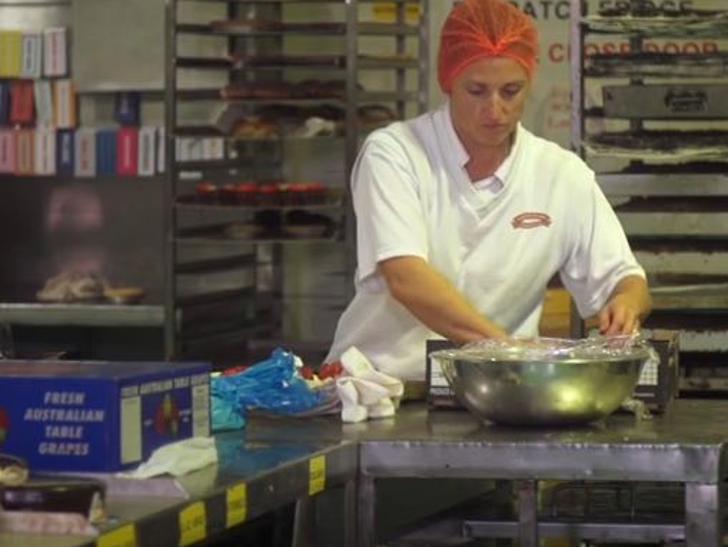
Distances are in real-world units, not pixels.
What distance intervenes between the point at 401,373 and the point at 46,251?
13.7ft

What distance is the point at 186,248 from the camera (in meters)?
8.18

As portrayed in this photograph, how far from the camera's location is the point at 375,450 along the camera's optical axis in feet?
12.4

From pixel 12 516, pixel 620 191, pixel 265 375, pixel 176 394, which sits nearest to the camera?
pixel 12 516

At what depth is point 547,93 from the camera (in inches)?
306

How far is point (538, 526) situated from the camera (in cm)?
384

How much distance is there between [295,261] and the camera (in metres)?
8.06

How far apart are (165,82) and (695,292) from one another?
211cm

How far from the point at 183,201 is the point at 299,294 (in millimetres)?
875

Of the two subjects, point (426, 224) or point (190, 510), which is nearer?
point (190, 510)

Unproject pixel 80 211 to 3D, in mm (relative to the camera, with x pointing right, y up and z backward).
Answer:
(-1156, 254, -8438)

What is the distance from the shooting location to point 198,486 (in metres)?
3.22

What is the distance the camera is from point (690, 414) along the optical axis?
4.12 meters

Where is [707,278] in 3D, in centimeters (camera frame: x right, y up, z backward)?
(110, -2, -659)

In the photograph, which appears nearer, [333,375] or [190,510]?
[190,510]

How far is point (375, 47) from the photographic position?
792 cm

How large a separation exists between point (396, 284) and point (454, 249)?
0.85 ft

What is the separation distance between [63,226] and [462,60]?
13.6 ft

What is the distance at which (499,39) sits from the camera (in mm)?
4514

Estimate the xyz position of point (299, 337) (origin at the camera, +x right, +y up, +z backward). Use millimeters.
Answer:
(-251, -248, -8044)

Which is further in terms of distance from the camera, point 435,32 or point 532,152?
point 435,32

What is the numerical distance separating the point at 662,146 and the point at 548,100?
4.76ft

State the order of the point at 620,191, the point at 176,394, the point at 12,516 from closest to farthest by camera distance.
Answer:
the point at 12,516, the point at 176,394, the point at 620,191
